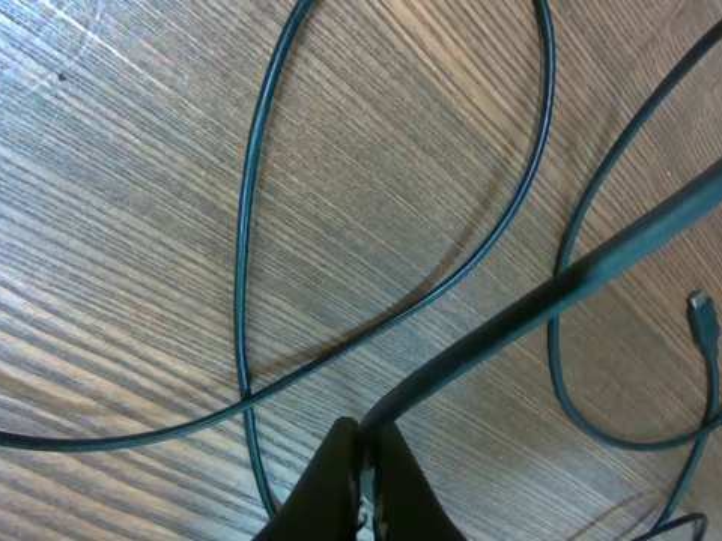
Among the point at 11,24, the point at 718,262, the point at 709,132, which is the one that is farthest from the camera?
the point at 718,262

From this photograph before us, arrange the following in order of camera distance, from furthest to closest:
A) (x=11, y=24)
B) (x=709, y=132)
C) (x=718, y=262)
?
(x=718, y=262) → (x=709, y=132) → (x=11, y=24)

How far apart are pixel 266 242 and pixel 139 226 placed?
0.036 meters

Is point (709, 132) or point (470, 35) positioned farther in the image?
point (709, 132)

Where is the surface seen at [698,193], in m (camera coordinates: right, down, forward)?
(0.054, -0.012, 0.076)

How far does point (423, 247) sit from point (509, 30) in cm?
7.7

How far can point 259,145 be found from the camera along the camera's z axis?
134 mm

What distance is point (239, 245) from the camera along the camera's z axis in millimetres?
147

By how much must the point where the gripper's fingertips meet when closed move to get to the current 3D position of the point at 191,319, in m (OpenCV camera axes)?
(-0.053, -0.019, 0.056)

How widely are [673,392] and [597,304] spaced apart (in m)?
0.084

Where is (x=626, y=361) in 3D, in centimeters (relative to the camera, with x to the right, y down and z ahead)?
(12.5, 4.3, 22.5)

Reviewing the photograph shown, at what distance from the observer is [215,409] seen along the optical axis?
6.38 inches

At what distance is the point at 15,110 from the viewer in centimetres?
12.1

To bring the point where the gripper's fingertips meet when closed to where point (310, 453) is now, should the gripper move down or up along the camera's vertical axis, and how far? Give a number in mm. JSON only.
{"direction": "down", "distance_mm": 33}

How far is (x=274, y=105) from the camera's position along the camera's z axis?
14.1cm

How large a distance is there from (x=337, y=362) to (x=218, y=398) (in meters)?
0.041

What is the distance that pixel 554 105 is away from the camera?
173 millimetres

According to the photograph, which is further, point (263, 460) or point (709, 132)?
point (709, 132)

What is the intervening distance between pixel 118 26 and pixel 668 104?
0.641ft

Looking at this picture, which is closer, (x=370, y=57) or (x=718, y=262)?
(x=370, y=57)

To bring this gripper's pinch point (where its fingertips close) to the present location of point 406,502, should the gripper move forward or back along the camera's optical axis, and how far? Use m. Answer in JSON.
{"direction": "back", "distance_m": 0.033}

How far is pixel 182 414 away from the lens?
159 mm

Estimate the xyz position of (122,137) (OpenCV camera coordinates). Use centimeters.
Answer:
(-6.3, -3.5, 13.0)

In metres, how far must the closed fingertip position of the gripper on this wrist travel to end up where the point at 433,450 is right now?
0.116

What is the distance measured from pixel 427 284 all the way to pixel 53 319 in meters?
0.117

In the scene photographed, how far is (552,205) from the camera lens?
0.185 metres

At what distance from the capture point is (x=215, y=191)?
0.467ft
